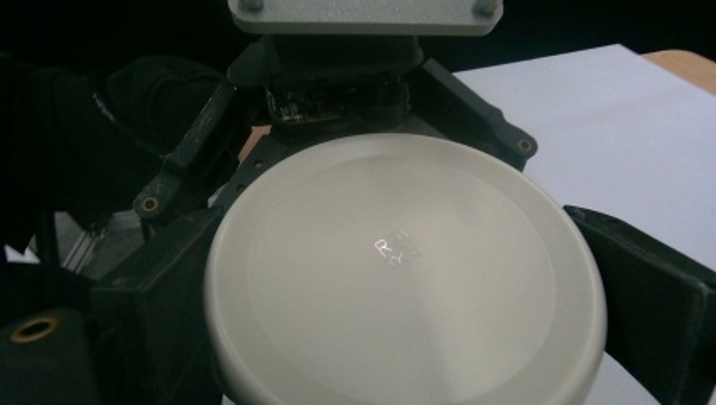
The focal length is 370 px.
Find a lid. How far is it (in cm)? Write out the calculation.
Pixel: (404, 282)
Edge pixels: (208, 269), (595, 269)
Size in the image = 595 − 208 = 387 px
Physical size ≈ 7.4 cm
Distance = focal length × physical size / size in the image = 370 × 7.4 / 387 = 7.1 cm
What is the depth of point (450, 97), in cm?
12.8
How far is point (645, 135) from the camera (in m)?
0.359
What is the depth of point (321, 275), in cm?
7.0
